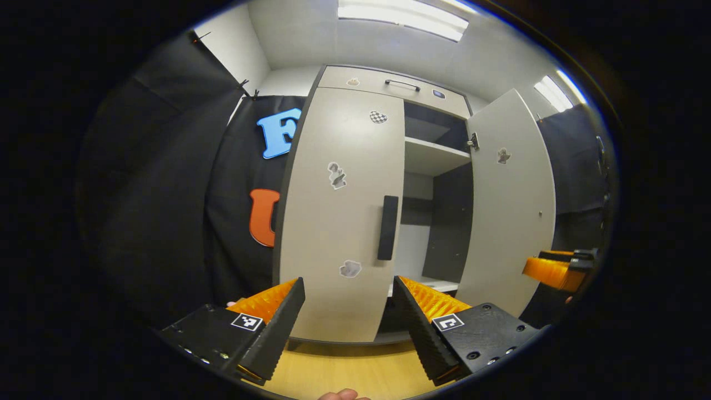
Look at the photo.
Given the dark vertical handle at 387,228 and the slim handle at 402,84, return the one closer to the camera. Answer in a sentence. Answer: Of the dark vertical handle at 387,228 and the slim handle at 402,84, the one in front from the camera's view is the dark vertical handle.
At what distance from the camera does the shelves at 433,153 appear? Answer in a sentence. Answer: The shelves at 433,153 appear at a camera distance of 43.6 centimetres.
Looking at this photo, what's the depth of the spot at 341,316? Answer in a sentence. Answer: Along the camera's viewing axis, the spot at 341,316 is 33.0 centimetres out.
Which sits further from the lens, the spot at 239,108 or the spot at 441,115? Answer in a sentence. Answer: Looking at the spot at 441,115 and the spot at 239,108, the one further back is the spot at 239,108.
What distance separates the spot at 382,191 from the camera? Answer in a sentence. Answer: Along the camera's viewing axis, the spot at 382,191 is 36.1 centimetres out.
Next, the distance between the slim handle at 402,84 and the shelves at 433,153. Reply in plain English. Answer: Straight-line distance, the slim handle at 402,84 to the shelves at 433,153: 26.1 centimetres.
What's the camera depth reading for the spot at 407,163? Answer in a sentence. Answer: The depth at the spot at 407,163 is 54.5 centimetres.
Tell me the distance from the camera to the spot at 205,194. Answer in a sentence. Answer: The spot at 205,194 is at a depth of 66.7 centimetres.
